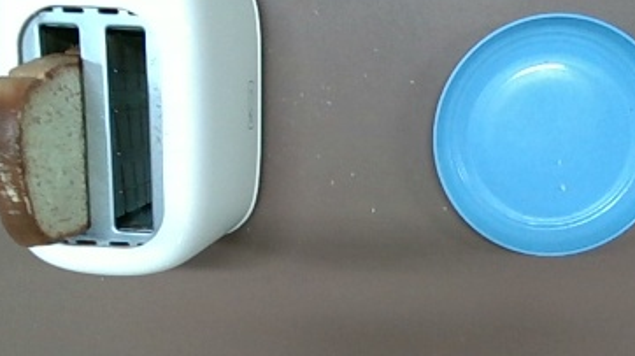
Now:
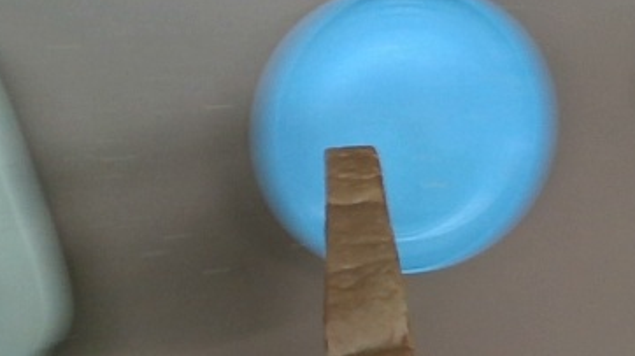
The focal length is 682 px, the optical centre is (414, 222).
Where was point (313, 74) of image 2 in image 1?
[490, 72]
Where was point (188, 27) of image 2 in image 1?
[407, 17]
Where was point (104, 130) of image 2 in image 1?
[326, 79]
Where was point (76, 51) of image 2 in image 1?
[324, 18]
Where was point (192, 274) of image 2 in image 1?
[356, 207]
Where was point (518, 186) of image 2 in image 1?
out of view
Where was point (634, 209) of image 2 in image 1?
out of view
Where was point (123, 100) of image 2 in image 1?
[346, 61]
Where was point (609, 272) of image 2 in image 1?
out of view
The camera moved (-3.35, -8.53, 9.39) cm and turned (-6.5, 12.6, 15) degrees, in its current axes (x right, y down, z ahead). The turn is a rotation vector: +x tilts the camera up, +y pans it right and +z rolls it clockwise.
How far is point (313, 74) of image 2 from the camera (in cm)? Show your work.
Same point in image 1: (490, 72)
Lens distortion: small
Corrected for the turn = (490, 72) rotated by (6.5, -12.6, -15) degrees = (287, -8)
Parallax in y = -8 − 74 = -82 px
Pixels from centre = -8 − 222 = -230 px
Depth = (focal length × move down − pixels from centre × move ahead) ÷ parallax = (682 × (-8.53) − (-230) × 9.39) ÷ (-82) = (-5817.46 − (-2159.7)) ÷ (-82) = -3657.76 ÷ (-82) = 44.6 cm
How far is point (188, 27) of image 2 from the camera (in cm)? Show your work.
Same point in image 1: (407, 17)
Lens distortion: small
Corrected for the turn = (407, 17) rotated by (6.5, -12.6, -15) degrees = (184, -49)
Parallax in y = -49 − 27 = -76 px
Pixels from centre = -49 − 222 = -271 px
Depth = (focal length × move down − pixels from centre × move ahead) ÷ parallax = (682 × (-8.53) − (-271) × 9.39) ÷ (-76) = (-5817.46 − (-2544.69)) ÷ (-76) = -3272.77 ÷ (-76) = 43.1 cm
